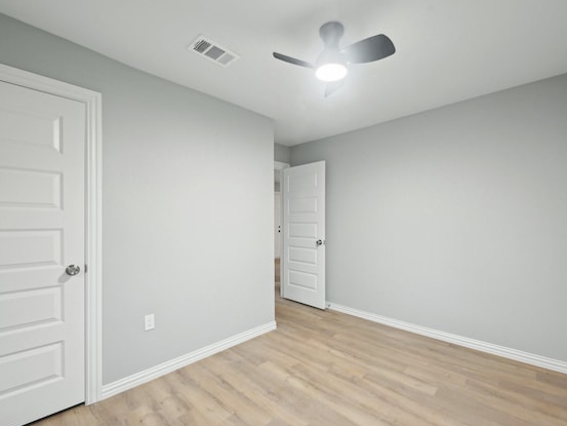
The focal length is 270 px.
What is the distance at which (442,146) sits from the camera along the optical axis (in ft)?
9.61

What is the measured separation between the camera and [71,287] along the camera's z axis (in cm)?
193

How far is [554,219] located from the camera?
2272 mm

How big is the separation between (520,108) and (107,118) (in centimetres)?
357

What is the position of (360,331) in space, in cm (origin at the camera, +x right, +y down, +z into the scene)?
(92, 140, 317)

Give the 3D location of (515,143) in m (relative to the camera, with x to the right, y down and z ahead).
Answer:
(2.20, -0.66, 2.47)

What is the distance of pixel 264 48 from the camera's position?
1995 millimetres

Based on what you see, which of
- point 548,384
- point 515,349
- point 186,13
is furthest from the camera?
point 515,349

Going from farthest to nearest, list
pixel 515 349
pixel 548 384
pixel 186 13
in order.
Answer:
pixel 515 349 → pixel 548 384 → pixel 186 13

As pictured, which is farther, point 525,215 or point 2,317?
point 525,215

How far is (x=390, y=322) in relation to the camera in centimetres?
330

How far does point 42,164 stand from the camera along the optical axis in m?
1.83

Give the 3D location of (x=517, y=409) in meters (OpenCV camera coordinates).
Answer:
(1.64, 1.37, 1.81)

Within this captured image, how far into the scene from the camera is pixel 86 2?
1.61 meters

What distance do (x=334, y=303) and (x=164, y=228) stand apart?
8.59 feet

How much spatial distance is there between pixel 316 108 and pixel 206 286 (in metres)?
2.21

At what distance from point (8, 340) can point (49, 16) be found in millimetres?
1986

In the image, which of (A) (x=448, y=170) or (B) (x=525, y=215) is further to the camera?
(A) (x=448, y=170)

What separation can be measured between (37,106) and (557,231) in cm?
409

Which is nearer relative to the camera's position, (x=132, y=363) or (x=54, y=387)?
(x=54, y=387)

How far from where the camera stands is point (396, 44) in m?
1.91

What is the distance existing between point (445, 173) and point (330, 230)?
5.49 feet

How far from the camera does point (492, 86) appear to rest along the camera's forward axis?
96.9 inches
